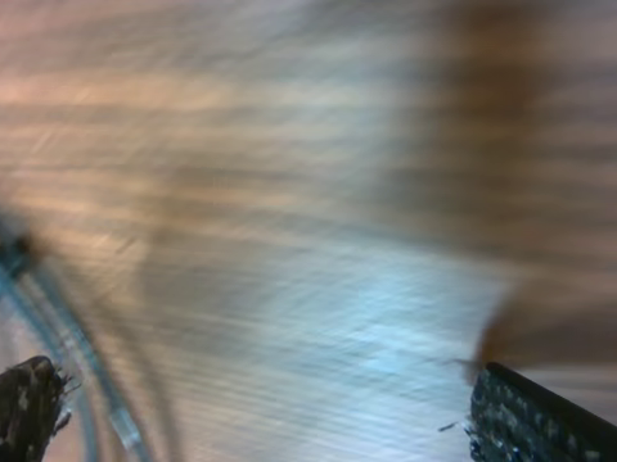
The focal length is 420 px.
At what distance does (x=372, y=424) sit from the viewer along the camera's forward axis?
0.122 meters

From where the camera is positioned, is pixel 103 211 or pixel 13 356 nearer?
pixel 103 211

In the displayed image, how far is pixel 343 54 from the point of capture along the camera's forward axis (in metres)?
0.082

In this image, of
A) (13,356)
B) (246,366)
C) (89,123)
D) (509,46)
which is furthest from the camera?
(13,356)

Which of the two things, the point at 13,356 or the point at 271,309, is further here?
the point at 13,356

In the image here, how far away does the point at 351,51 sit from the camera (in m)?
0.082

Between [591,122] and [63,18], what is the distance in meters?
0.113

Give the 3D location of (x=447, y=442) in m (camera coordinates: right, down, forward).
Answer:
(0.038, 0.058, 0.118)

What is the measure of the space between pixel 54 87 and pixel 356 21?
0.251ft

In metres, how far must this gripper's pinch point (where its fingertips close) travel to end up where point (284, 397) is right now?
0.036

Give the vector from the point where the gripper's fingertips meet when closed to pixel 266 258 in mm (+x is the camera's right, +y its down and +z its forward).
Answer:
(-2, -27, 12)

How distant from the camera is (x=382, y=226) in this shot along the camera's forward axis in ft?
0.314

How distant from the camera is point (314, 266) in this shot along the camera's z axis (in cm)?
10.4

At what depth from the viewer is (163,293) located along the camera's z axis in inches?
4.75

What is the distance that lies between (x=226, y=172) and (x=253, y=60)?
26 mm

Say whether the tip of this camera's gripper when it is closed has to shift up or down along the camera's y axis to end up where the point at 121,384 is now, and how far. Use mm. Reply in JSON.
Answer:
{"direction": "down", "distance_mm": 21}

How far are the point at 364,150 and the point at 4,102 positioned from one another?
0.319 feet

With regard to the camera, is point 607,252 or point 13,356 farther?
point 13,356

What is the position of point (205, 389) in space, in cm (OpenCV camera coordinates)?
(-3.4, 5.2, 13.4)

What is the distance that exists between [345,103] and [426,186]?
0.024 m

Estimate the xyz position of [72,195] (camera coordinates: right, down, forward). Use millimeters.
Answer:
(-67, -10, 113)

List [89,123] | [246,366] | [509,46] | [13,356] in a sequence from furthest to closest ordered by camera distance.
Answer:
1. [13,356]
2. [246,366]
3. [89,123]
4. [509,46]

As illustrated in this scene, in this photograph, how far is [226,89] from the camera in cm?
9.0

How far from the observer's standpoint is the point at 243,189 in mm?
100

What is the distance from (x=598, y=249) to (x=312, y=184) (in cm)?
5.9

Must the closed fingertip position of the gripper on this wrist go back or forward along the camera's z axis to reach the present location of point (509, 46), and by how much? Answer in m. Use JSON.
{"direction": "back", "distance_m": 0.019}

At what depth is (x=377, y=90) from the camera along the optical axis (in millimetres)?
84
